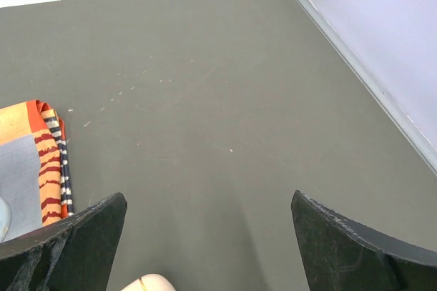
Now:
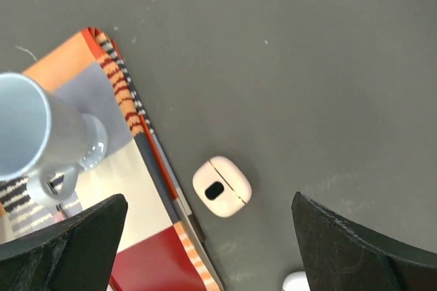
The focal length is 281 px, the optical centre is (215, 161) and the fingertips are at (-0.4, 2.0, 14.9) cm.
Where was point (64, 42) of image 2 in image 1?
[0, 109]
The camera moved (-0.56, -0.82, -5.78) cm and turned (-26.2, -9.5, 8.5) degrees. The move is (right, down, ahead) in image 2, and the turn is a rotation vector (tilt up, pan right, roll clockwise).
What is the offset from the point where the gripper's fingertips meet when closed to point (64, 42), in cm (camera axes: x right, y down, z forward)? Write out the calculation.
In image 1: (0, 109)
Lens distortion: small
With the camera's turn undone = (0, 109) rotated by (26.2, 9.5, -8.5) degrees = (22, 4)
Disparity in x = 22 − 64 = -42 px
Pixels from centre = 22 − 215 = -193 px
Depth = (focal length × move right − pixels from centre × move ahead) ÷ disparity = (281 × (-0.56) − (-193) × (-5.78)) ÷ (-42) = (-157.36 − 1115.54) ÷ (-42) = -1272.9 ÷ (-42) = 30.3 cm
Right of the camera ≈ -16.5 cm
Down from the camera ≈ -13.0 cm
Offset = (right, down, depth) − fingertips = (-16.5, -13.0, 30.3) − (-0.4, 2.0, 14.9) = (-16.1, -15.0, 15.4) cm
Between the fingers? no
